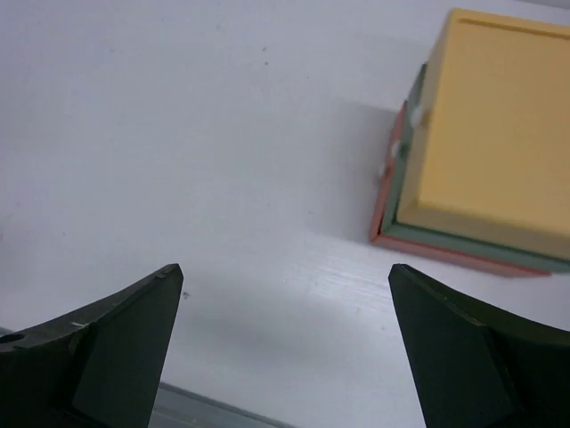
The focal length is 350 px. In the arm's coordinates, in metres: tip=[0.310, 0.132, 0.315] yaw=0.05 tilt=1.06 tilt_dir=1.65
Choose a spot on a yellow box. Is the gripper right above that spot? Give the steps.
Yellow box: at (500, 117)
Going straight down, the gripper lands at: (303, 286)
Offset right in the image ≈ 0.168 m
Offset up in the image ≈ 0.127 m
Image right, in the arm's axes = (cos(yaw), sin(yaw)) = (cos(0.05), sin(0.05)) = (0.999, 0.050)
Image up, in the arm's axes = (-sin(yaw), cos(yaw)) = (-0.050, 0.999)
Move = offset right × image right + offset up × image up = 0.168 × (0.999, 0.050) + 0.127 × (-0.050, 0.999) = (0.161, 0.135) m
New position = tip + move = (0.310, 0.132) + (0.161, 0.135) = (0.471, 0.267) m
Length of the move = √(0.161² + 0.135²) = 0.210 m
Lined up (within 0.02 m)? 0.210 ≥ 0.02, so no
